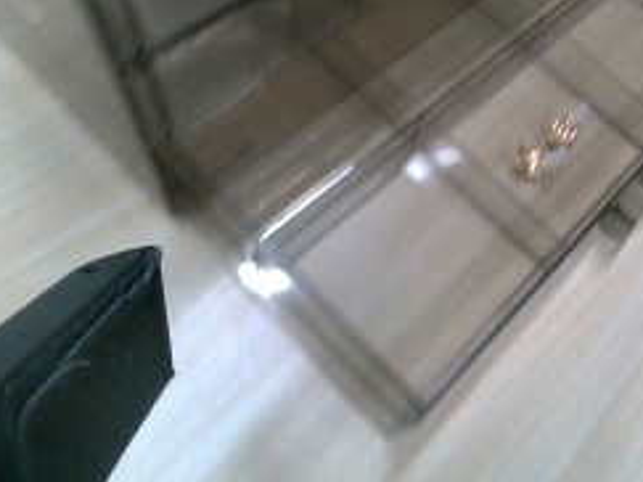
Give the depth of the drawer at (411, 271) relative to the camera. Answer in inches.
Approximately 7.4 inches.

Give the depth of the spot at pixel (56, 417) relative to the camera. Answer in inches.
Approximately 2.6 inches.

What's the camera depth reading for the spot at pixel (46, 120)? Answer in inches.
Approximately 8.0 inches.

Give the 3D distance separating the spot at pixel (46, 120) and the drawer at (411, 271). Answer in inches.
Approximately 5.2 inches.

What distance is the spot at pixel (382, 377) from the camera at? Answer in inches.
Approximately 6.9 inches.

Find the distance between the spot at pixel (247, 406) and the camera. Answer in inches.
Approximately 6.7 inches.

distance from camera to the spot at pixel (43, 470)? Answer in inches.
Approximately 2.5 inches.

